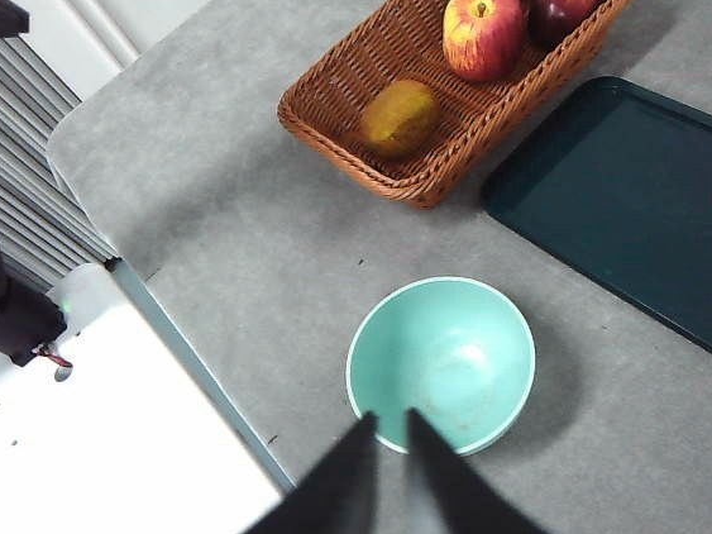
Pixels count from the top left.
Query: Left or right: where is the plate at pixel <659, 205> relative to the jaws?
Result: Right
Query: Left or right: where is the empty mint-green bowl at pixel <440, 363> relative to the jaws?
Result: Right
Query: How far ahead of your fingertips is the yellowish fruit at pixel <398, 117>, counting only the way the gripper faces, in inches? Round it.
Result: Approximately 15 in
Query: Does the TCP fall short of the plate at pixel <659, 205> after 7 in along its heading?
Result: Yes
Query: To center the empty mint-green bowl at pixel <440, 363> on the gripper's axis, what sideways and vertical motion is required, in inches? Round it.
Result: Right by 1 in; down by 5 in
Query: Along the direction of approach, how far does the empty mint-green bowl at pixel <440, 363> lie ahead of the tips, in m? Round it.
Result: Approximately 0.26 m
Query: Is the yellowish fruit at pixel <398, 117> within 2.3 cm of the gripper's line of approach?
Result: No
